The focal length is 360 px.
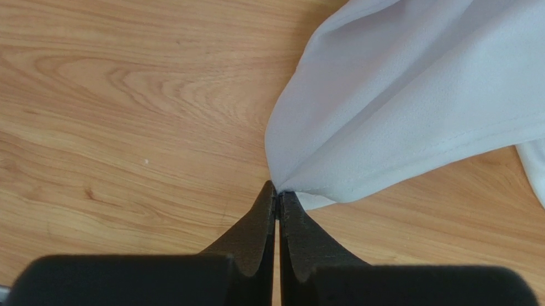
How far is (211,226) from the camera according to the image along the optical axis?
0.241 m

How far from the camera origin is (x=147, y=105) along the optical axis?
0.709ft

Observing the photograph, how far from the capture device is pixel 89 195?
23.6cm

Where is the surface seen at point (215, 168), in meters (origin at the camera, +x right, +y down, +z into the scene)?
(-0.036, 0.010, 0.228)

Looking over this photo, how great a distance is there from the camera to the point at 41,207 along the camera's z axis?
23.9cm

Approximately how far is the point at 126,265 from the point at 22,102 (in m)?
0.233

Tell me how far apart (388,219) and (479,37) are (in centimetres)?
12.2

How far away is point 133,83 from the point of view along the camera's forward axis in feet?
0.696

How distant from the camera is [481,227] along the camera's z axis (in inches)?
9.29

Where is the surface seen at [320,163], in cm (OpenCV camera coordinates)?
(2.1, 0.4, 15.9)

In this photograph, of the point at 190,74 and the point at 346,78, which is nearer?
the point at 346,78

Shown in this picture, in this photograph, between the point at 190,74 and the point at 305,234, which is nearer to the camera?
the point at 305,234

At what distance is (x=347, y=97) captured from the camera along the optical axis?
0.579 feet

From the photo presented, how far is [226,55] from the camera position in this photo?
20.6cm

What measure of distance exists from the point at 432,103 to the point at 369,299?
0.587 feet

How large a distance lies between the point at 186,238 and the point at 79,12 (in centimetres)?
15.2

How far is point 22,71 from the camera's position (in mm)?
211

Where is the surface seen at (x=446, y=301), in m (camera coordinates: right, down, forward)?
(0.015, 0.013, 0.031)

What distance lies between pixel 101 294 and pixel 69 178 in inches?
9.12

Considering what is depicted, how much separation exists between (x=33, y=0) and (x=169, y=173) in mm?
123

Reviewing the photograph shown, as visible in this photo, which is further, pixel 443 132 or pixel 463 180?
pixel 463 180

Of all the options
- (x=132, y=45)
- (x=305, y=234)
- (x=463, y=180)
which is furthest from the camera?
(x=463, y=180)

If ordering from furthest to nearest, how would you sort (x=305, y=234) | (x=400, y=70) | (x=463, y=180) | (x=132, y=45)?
(x=463, y=180) > (x=132, y=45) > (x=400, y=70) > (x=305, y=234)
